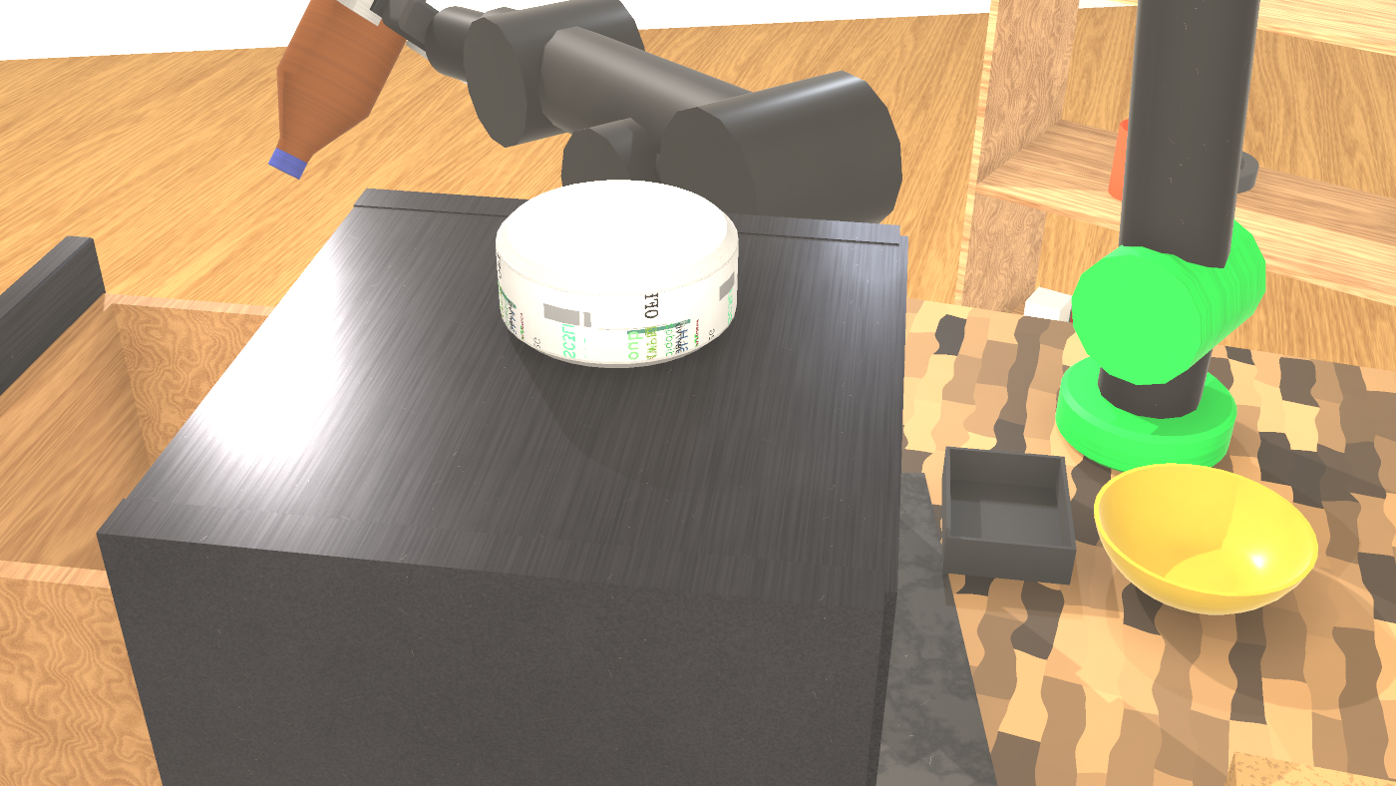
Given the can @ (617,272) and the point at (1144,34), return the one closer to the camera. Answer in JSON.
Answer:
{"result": "can @ (617,272)"}
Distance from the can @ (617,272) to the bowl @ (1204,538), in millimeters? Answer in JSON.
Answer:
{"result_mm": 605}
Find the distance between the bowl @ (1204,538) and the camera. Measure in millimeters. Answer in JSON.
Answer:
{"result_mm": 951}
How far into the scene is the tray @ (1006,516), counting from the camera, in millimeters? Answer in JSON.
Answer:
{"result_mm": 973}
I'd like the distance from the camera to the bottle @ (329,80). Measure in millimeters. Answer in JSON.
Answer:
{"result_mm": 1258}
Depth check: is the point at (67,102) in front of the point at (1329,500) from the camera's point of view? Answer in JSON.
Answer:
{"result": false}
